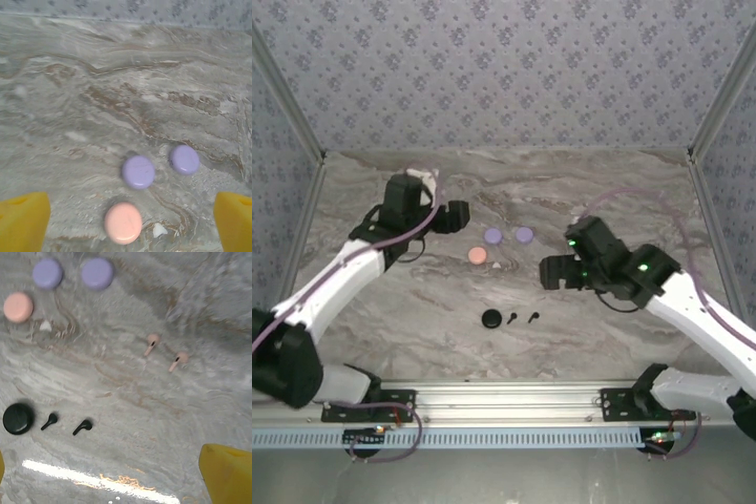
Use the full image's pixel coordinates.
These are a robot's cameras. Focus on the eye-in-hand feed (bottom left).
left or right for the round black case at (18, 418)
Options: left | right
left

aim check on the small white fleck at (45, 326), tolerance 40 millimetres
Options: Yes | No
No

